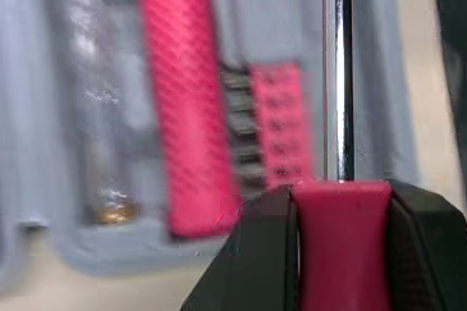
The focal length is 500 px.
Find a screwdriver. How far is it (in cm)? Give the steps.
Location: (113, 205)
Endpoints: (70, 37), (111, 31)
Span in the image = sqrt((111 - 70)^2 + (37 - 31)^2) = 41 px
True span: about 1.3 cm
Distance = focal length * true span / span in the image = 500 * 1.3 / 41 = 15.9 cm
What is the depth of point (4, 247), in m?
0.156
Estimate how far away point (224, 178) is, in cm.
16.4
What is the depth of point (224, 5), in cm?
16.9
